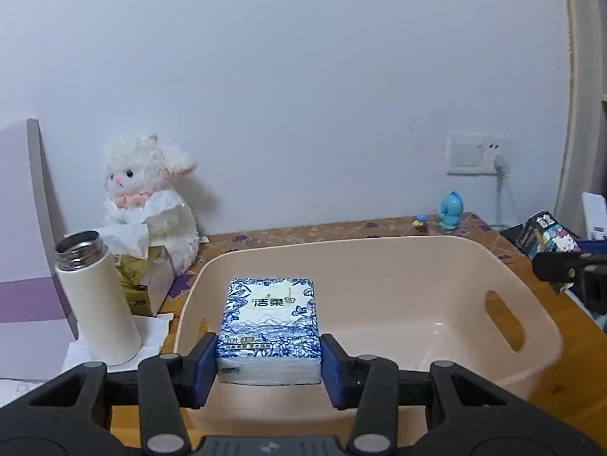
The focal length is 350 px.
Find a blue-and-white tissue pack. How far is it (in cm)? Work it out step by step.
Pixel: (270, 327)
Edges: (220, 332), (319, 332)
Apparent size = 319 - 220 = 99 px
Actual size ≈ 4.2 cm
Distance from the camera = focal length × actual size / apparent size = 350 × 4.2 / 99 = 14.8 cm
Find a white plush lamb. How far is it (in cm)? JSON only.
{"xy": [149, 194], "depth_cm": 51.0}
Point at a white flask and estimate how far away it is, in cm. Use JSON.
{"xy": [97, 298], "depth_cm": 33.6}
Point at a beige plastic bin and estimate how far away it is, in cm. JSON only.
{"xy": [547, 350], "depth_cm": 20.6}
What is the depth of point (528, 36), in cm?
49.2
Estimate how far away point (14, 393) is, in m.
0.612
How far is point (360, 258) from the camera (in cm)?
36.3
